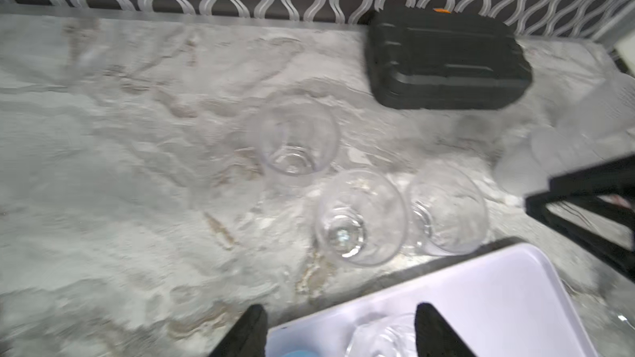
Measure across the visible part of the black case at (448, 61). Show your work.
Actual size ≈ 14.2 cm
Edge pixels: (448, 109), (449, 11)
Apparent size = sqrt((449 - 448)^2 + (109 - 11)^2) = 98 px
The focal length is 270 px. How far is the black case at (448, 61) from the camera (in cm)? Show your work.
Distance = focal length * actual size / apparent size = 270 * 14.2 / 98 = 39.1 cm
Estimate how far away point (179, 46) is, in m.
0.368
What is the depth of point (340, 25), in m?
0.456
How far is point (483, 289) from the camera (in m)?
0.324
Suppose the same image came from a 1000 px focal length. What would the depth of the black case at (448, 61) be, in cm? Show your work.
Distance = focal length * actual size / apparent size = 1000 * 14.2 / 98 = 144.9 cm
